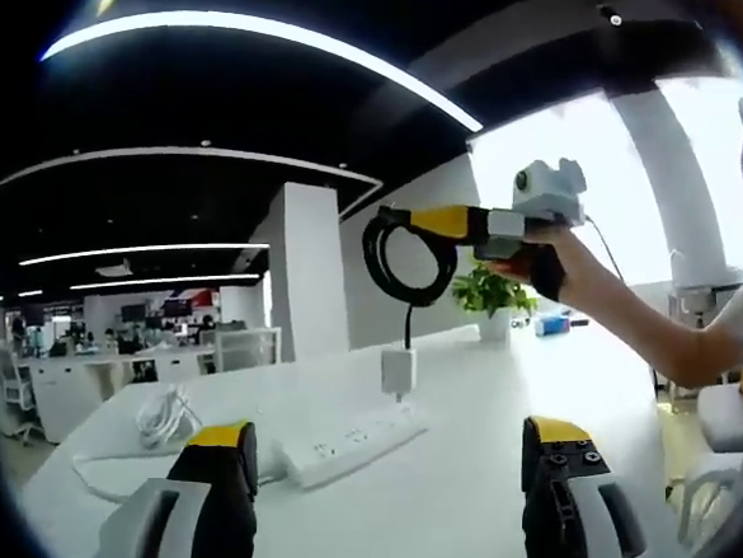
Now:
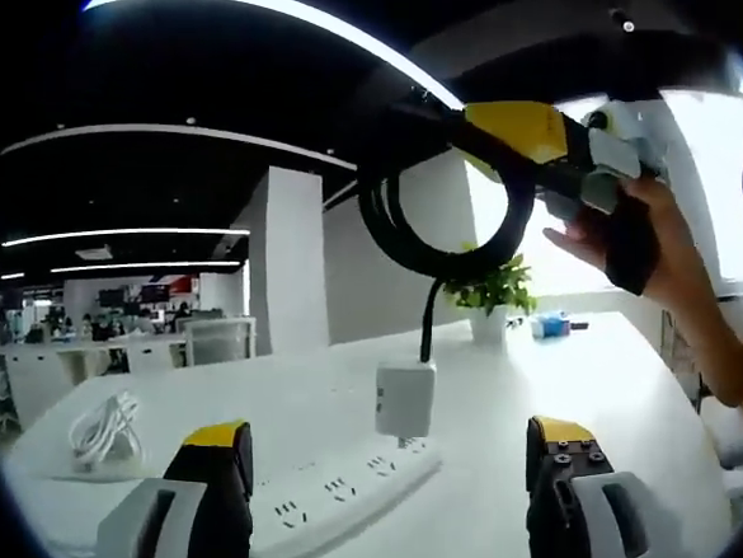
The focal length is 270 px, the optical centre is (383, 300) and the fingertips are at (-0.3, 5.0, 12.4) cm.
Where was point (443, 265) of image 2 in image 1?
[413, 295]
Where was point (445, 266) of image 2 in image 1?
[414, 296]
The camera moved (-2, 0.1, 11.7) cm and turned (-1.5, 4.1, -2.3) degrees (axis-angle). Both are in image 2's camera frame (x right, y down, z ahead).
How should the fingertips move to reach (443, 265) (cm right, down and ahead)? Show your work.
In image 1: (413, 295)
Lens distortion: small
With the camera's turn undone = (413, 295) rotated by (1.5, -4.1, 2.3) degrees = (394, 289)
Disparity in x = 394 - 443 = -49 px
Pixels from centre = 394 - 383 = 11 px
Depth = (focal length * move right - pixels from centre * move ahead) / disparity = (270 * (-2) - 11 * 11.7) / (-49) = (-540 - 128.7) / (-49) = -668.7 / (-49) = 13.6 cm
Right of the camera ≈ 3.2 cm
Down from the camera ≈ -1.8 cm
From the fingertips = (right, down, depth) - fingertips = (3.2, -1.8, 13.6) - (-0.3, 5.0, 12.4) = (3.5, -6.8, 1.2) cm
If I closed now, would that point be between the fingertips? no
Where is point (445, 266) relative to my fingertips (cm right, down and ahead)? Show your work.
In image 1: (414, 296)
Lens distortion: small
With the camera's turn undone = (414, 296) rotated by (1.5, -4.1, 2.3) degrees = (395, 290)
Disparity in x = 395 - 445 = -50 px
Pixels from centre = 395 - 383 = 12 px
Depth = (focal length * move right - pixels from centre * move ahead) / disparity = (270 * (-2) - 12 * 11.7) / (-50) = (-540 - 140.4) / (-50) = -680.4 / (-50) = 13.6 cm
Right of the camera = (x - centre x) * depth / focal length = (445 - 383) * 13.6 / 270 = 3.1 cm
Down from the camera = (y - centre y) * depth / focal length = (266 - 300) * 13.6 / 270 = -1.7 cm
From the fingertips = (right, down, depth) - fingertips = (3.1, -1.7, 13.6) - (-0.3, 5.0, 12.4) = (3.4, -6.7, 1.2) cm
If I closed now, would that point be between the fingertips? no
